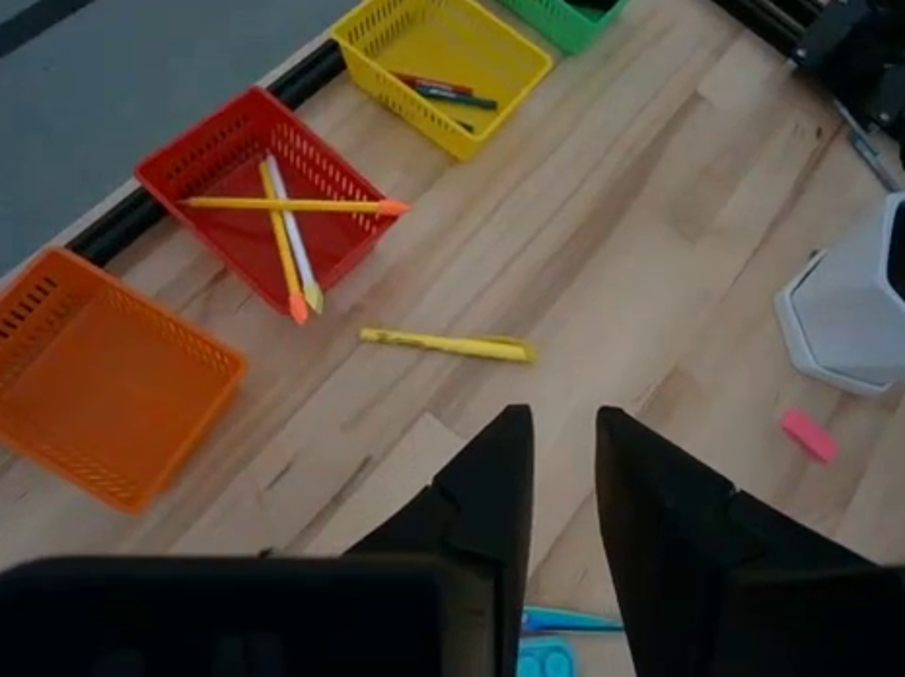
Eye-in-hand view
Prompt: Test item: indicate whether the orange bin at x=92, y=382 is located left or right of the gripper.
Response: Left.

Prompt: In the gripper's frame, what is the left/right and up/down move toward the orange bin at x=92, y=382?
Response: 30.2 cm to the left, 12.4 cm down.

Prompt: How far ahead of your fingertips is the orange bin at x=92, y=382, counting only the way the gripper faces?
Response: Approx. 29.6 cm.

